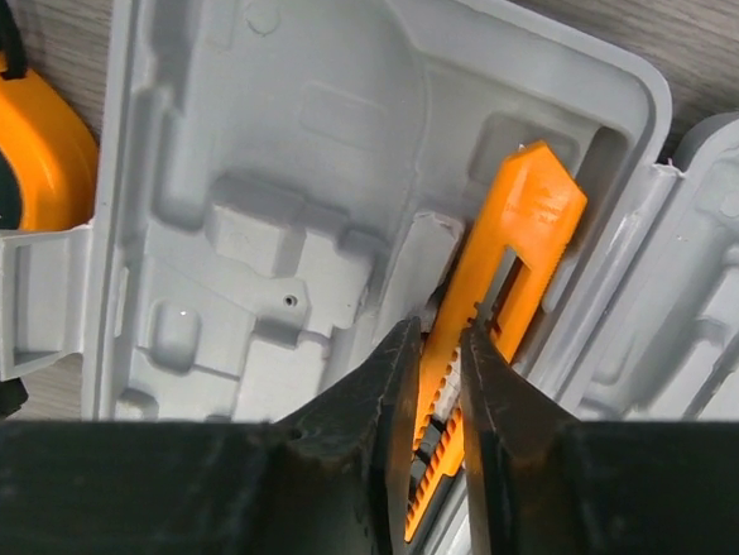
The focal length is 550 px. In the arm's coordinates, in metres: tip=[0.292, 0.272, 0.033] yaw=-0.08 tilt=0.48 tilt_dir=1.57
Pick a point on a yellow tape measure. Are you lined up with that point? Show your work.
Yellow tape measure: pixel (1, 139)
Spot straight below the gripper: (437, 332)
Offset right in the picture ~ -0.106 m
Offset up in the picture ~ 0.053 m
Picture right, in the arm's axes = (cos(yaw), sin(yaw)) = (cos(-0.08), sin(-0.08)) = (0.997, -0.080)
Picture up, in the arm's axes = (-sin(yaw), cos(yaw)) = (0.080, 0.997)
Move = offset right * picture right + offset up * picture up = -0.106 * (0.997, -0.080) + 0.053 * (0.080, 0.997) = (-0.101, 0.061) m
New position = tip + move = (0.292, 0.272) + (-0.101, 0.061) = (0.191, 0.333) m
Length of the move = sqrt((-0.101)**2 + 0.061**2) = 0.118 m
Lined up (within 0.02 m)? 0.118 >= 0.02, so no
